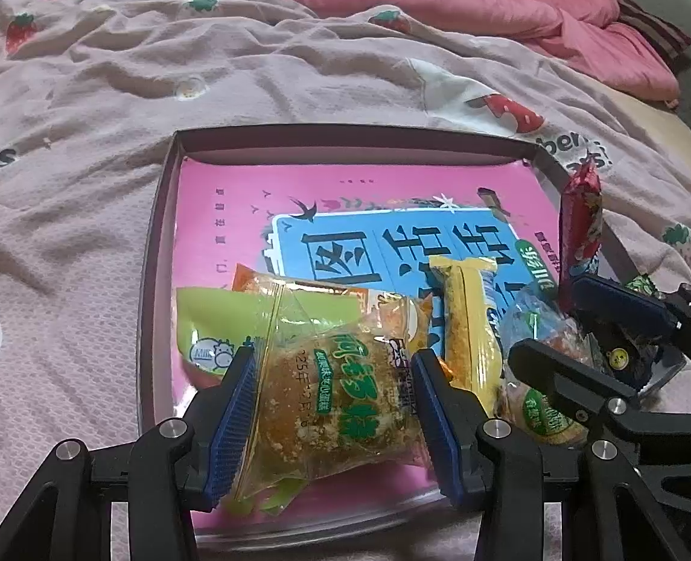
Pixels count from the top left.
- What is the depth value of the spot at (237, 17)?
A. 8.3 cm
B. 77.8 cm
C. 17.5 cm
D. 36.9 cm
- D
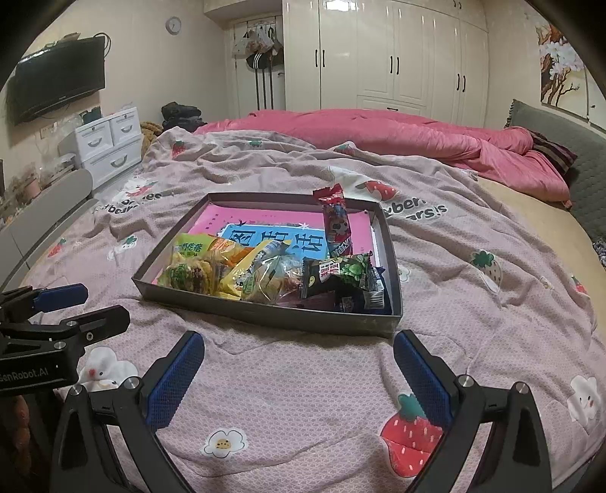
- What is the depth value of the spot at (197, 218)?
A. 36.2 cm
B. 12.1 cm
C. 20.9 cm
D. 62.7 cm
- A
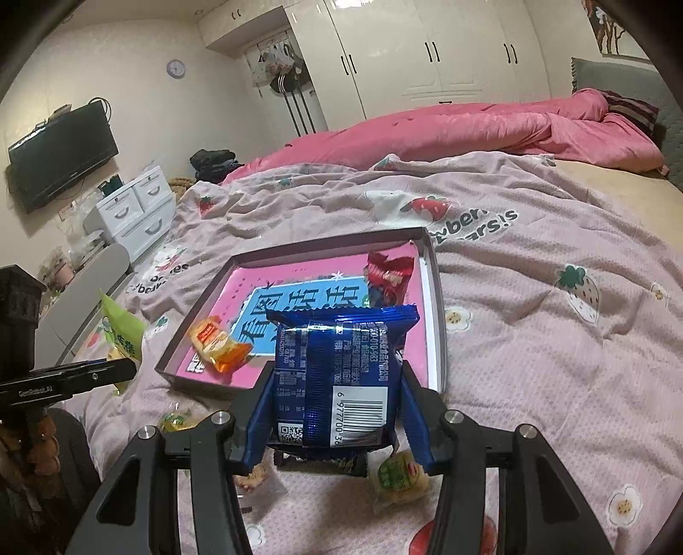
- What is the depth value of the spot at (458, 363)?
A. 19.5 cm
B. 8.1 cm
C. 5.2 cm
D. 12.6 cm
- A
